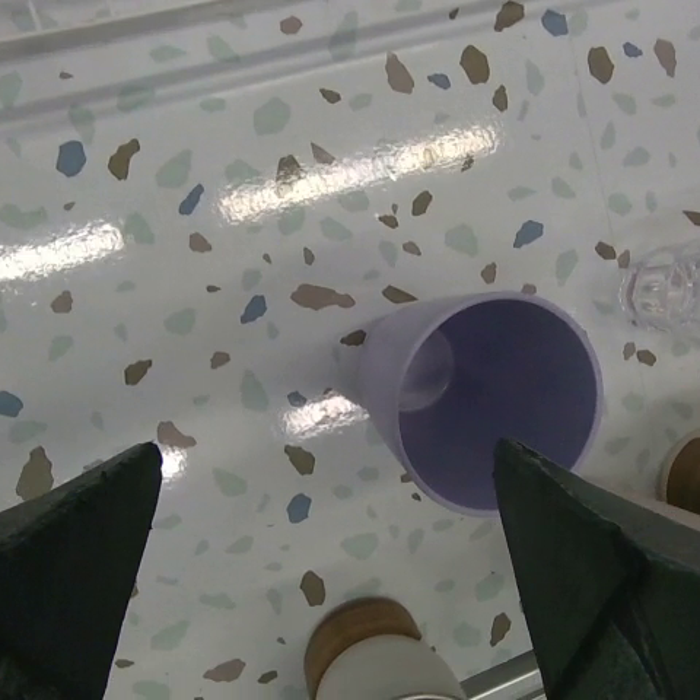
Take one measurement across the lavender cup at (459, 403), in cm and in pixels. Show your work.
Actual size ~ 7.7 cm
Edges: (388, 447), (580, 329)
Size in pixels = sqrt((580 - 388)**2 + (447 - 329)**2) = 225 px
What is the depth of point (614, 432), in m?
0.327
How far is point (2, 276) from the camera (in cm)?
25.0
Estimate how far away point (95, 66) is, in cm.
24.7
